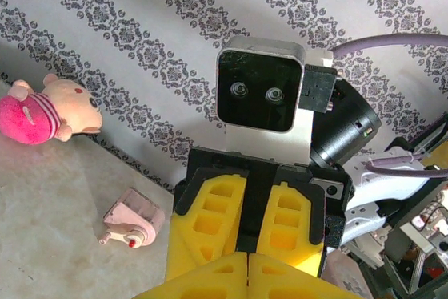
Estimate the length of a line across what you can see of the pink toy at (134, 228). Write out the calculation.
Actual size ≈ 8.7 cm
Edge pixels: (109, 210), (152, 241)
Apparent size = √((152 - 109)² + (241 - 210)²) = 53 px
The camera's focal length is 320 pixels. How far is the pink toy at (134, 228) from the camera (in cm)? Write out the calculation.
Distance = focal length · actual size / apparent size = 320 · 8.7 / 53 = 52.5 cm
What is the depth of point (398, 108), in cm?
73.2
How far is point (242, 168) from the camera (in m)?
0.173
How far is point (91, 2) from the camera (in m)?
0.608
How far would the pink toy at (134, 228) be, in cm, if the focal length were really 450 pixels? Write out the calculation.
Distance = focal length · actual size / apparent size = 450 · 8.7 / 53 = 73.9 cm
